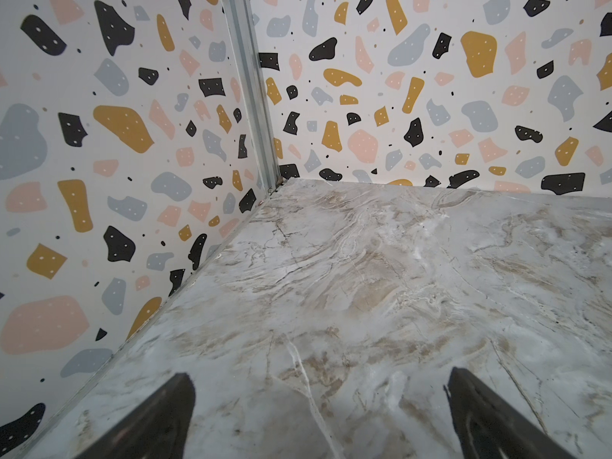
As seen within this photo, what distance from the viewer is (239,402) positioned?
0.202 meters

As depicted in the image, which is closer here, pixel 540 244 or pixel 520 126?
pixel 540 244

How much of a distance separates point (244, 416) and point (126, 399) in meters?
0.104

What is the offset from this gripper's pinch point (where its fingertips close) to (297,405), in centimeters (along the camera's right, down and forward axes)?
(-1.3, 7.3, 10.1)

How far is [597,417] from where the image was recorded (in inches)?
6.26

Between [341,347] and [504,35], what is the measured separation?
43.1cm

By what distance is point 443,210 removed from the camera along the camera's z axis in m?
0.376

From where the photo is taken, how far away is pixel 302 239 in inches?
14.16

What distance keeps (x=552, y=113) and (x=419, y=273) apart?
322 mm

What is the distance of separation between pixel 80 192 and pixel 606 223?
61.7cm

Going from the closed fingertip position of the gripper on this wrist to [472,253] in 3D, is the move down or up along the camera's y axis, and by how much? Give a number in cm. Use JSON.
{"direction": "up", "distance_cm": 2.6}

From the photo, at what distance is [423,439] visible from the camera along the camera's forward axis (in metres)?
0.165

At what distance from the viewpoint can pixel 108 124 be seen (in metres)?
0.288

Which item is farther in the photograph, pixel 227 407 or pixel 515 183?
pixel 515 183

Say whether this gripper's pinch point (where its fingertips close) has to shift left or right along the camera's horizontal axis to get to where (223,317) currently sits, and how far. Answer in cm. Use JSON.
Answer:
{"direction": "left", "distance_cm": 9.1}

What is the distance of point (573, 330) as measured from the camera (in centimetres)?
20.8

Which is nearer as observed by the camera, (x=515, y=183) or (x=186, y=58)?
(x=186, y=58)

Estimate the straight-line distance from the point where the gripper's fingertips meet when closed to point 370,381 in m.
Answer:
0.130

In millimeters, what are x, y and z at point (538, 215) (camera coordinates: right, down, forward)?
(326, -18, 339)

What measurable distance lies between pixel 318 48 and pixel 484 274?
1.291ft

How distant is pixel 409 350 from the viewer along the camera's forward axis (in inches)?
8.46

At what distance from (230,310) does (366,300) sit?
14.4cm

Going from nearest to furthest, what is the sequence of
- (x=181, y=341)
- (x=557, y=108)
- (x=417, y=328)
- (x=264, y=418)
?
(x=264, y=418)
(x=417, y=328)
(x=181, y=341)
(x=557, y=108)

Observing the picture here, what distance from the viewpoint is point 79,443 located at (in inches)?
7.76

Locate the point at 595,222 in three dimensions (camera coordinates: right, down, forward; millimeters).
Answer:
(383, -9, 315)

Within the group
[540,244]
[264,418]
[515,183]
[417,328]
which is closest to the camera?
[264,418]

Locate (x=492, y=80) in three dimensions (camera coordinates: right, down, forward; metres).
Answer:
(0.274, -0.204, 0.366)
